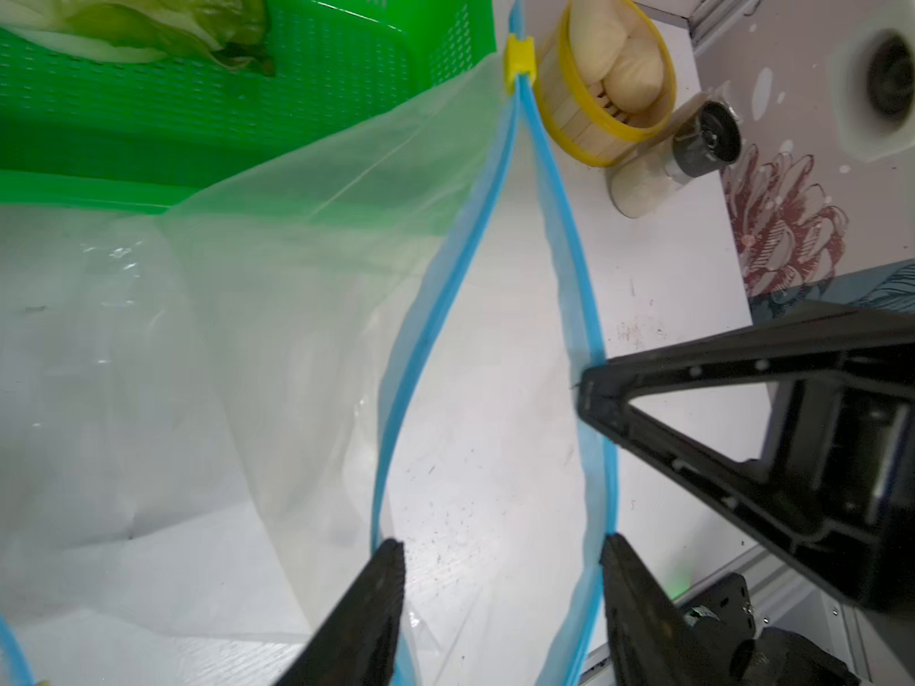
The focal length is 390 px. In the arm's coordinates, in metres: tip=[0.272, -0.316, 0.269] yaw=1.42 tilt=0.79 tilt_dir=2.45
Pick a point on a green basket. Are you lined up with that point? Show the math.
Green basket: at (75, 132)
Going straight down, the gripper lands at: (357, 456)
Error right in the image ≈ -0.199 m
Error up in the image ≈ 0.213 m
Image right, in the arm's axes = (cos(yaw), sin(yaw)) = (cos(1.42), sin(1.42)) = (0.150, 0.989)
Image up, in the arm's axes = (-sin(yaw), cos(yaw)) = (-0.989, 0.150)
Move = error right × image right + error up × image up = -0.199 × (0.150, 0.989) + 0.213 × (-0.989, 0.150) = (-0.241, -0.165) m
Goal = tip + move = (0.272, -0.316) + (-0.241, -0.165) = (0.031, -0.481) m
Distance to move = √((-0.241)² + (-0.165)²) = 0.292 m
Lined up (within 0.02 m)? 0.292 ≥ 0.02, so no
